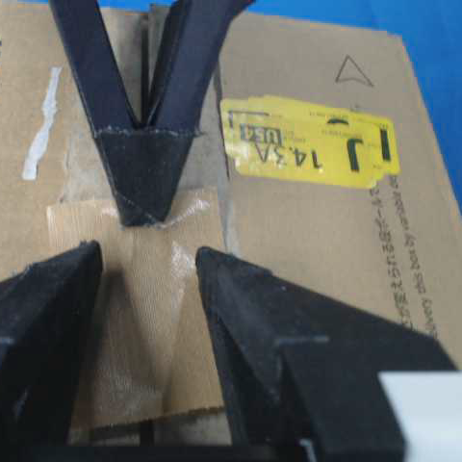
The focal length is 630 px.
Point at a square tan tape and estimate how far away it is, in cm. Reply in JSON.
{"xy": [138, 327], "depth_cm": 16.0}
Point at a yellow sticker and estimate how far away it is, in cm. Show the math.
Pixel: (309, 144)
Opposite edges: (223, 131), (397, 151)
Span in pixels = √((397 - 223)² + (151 - 131)²) = 175 px
Actual span ≈ 6.0 cm
Depth = focal length × actual span / span in pixels = 630 × 6.0 / 175 = 21.6 cm
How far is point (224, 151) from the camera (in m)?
0.198
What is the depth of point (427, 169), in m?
0.208
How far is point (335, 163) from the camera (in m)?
0.203
